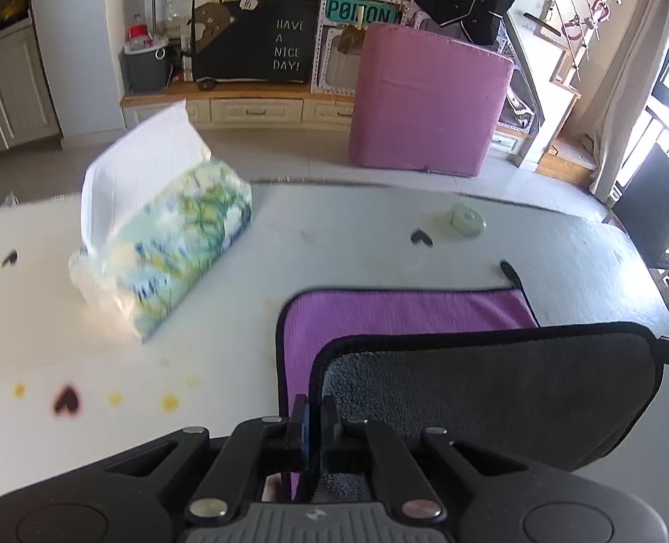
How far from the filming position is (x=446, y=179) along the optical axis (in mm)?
1858

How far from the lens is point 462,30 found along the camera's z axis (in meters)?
1.399

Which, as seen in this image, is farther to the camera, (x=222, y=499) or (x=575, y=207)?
(x=575, y=207)

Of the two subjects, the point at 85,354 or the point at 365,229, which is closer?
the point at 85,354

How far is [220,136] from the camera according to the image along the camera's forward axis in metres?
1.777

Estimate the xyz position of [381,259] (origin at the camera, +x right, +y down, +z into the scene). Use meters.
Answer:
(0.050, -0.013, 0.386)

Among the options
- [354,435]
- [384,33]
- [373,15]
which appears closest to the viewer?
[354,435]

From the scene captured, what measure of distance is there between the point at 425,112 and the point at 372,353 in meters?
1.693

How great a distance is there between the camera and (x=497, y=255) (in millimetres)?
427

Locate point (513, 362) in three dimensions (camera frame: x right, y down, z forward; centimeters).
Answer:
(10.4, 4.9, 18.3)

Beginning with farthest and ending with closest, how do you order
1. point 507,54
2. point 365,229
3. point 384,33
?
point 507,54 → point 384,33 → point 365,229

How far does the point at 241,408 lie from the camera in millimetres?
264

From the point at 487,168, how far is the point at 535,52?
32.73 inches

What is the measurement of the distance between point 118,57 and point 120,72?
0.096m

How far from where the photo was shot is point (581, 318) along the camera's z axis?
39.2cm

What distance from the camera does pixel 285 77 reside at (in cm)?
170.0

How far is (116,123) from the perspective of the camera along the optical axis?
163.0cm

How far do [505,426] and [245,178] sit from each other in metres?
1.574

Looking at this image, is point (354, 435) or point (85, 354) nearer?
point (354, 435)

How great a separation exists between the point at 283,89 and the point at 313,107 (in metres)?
0.185

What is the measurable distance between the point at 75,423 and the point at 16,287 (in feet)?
0.636

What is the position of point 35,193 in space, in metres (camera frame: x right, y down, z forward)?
(-1.558, -0.485, 1.391)

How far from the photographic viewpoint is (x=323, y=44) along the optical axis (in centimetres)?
150.9
